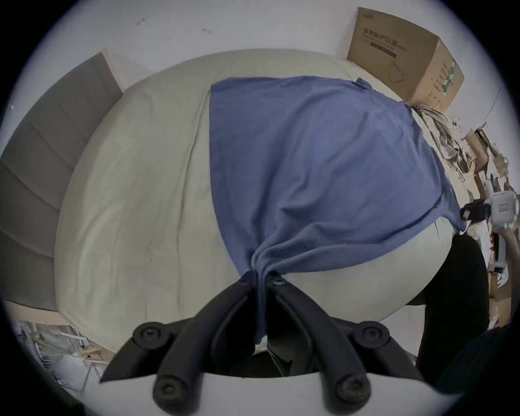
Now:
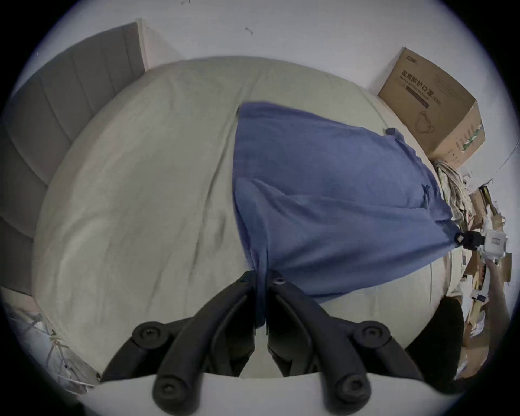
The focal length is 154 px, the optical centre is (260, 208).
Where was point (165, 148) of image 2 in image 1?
[152, 141]
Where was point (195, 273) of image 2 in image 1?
[185, 222]
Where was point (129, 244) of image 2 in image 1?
[133, 217]
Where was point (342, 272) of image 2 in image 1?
[320, 198]
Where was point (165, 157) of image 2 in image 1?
[153, 146]
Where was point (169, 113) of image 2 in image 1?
[151, 115]
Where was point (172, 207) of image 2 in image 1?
[163, 179]
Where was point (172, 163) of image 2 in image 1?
[159, 149]
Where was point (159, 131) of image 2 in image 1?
[146, 130]
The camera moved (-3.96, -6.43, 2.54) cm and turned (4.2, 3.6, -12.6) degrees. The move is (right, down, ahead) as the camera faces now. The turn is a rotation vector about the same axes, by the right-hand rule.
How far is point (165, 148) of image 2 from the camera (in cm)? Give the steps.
Same point in image 1: (152, 141)
Lens distortion: too large to triangulate
Depth ≈ 21.7 cm
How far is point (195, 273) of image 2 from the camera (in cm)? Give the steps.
Same point in image 1: (185, 222)
Lens distortion: too large to triangulate
Depth ≈ 15.5 cm
